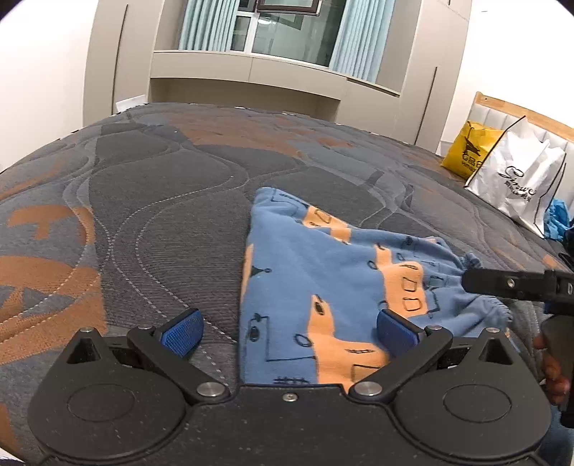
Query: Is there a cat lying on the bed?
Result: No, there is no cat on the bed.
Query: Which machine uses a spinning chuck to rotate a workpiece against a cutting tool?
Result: A lathe
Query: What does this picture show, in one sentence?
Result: A black gripper reaches toward a folded blue and orange patterned cloth on a dark quilted bed, with bags at the right and a curtained window behind.
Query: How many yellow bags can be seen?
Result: One yellow bag
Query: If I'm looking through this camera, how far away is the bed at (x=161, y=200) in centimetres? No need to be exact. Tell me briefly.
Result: The scene depth at the bed at (x=161, y=200) is 27 centimetres.
